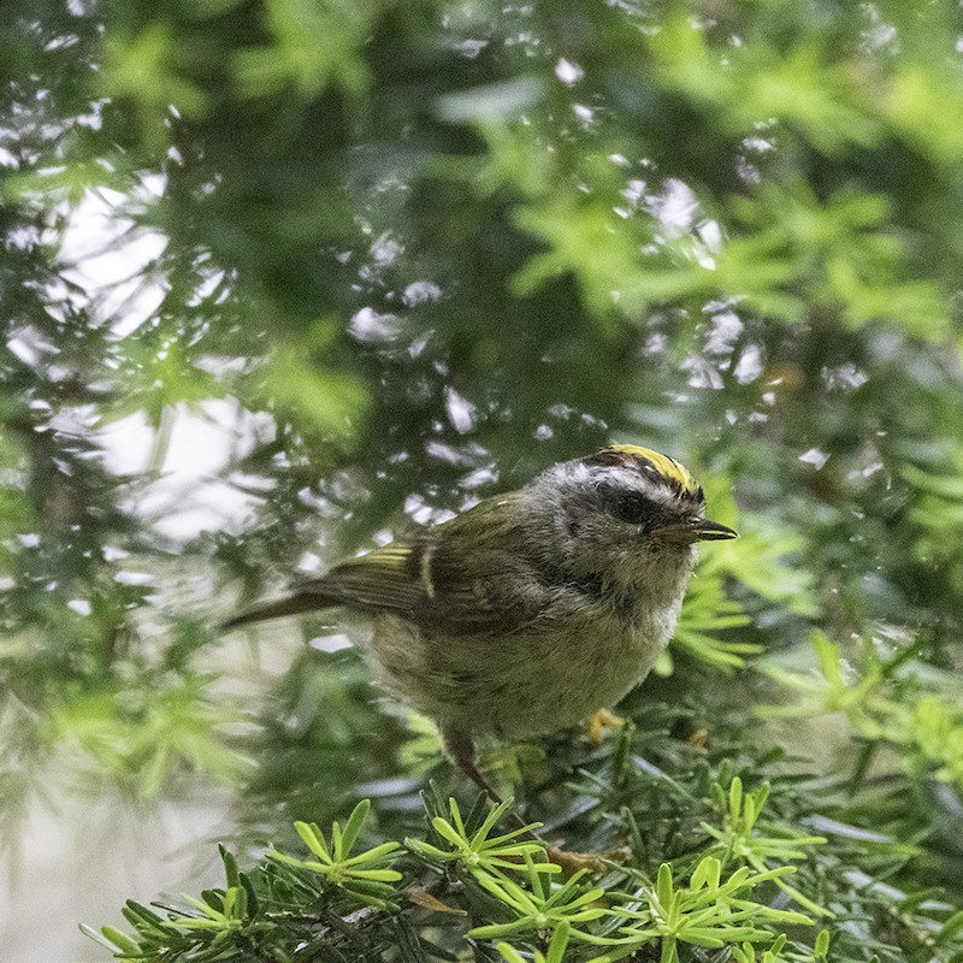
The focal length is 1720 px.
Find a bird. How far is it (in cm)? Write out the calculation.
Position in the image: (526, 596)
Edge pixels: (223, 627), (716, 523)
Apparent size = sqrt((716 - 223)^2 + (627 - 523)^2) = 504 px
Actual size ≈ 9.0 cm
Depth = focal length * actual size / apparent size = 1720 * 9.0 / 504 = 30.7 cm
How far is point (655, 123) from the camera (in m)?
0.315
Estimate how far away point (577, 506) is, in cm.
32.1
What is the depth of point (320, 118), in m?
0.310
